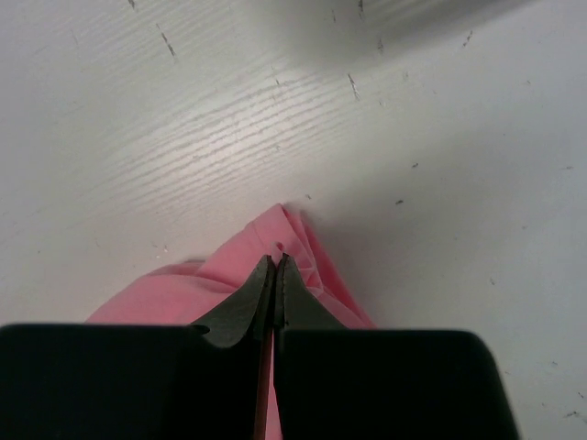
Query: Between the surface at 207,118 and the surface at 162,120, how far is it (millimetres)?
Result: About 26mm
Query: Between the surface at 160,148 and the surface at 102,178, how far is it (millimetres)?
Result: About 40mm
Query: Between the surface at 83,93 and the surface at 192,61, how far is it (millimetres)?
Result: About 65mm
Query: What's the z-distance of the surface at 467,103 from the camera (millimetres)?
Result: About 194mm
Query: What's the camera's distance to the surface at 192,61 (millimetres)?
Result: About 196mm
